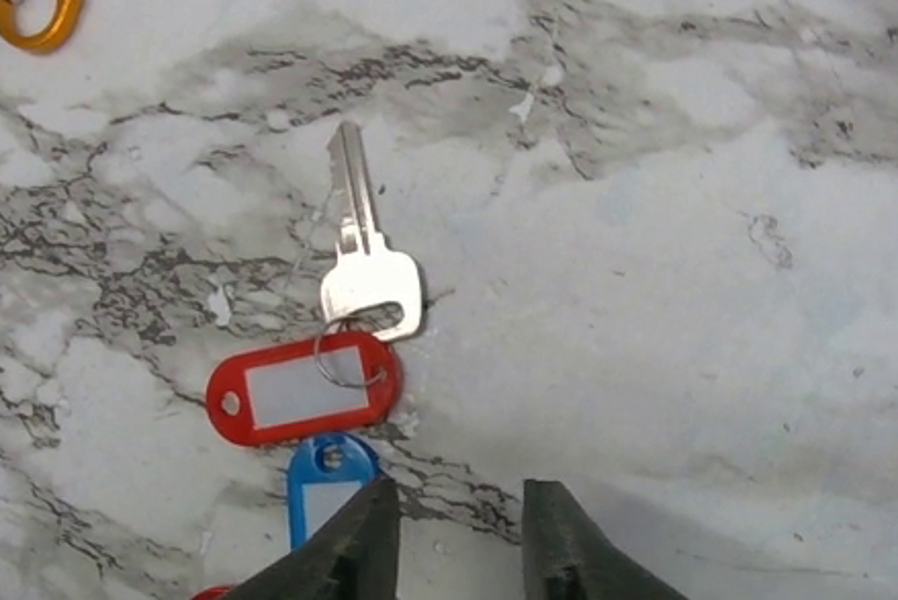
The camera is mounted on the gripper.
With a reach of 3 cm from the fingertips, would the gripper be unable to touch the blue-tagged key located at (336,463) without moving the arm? yes
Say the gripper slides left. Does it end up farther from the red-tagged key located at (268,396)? no
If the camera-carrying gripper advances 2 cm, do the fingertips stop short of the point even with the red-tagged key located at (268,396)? yes
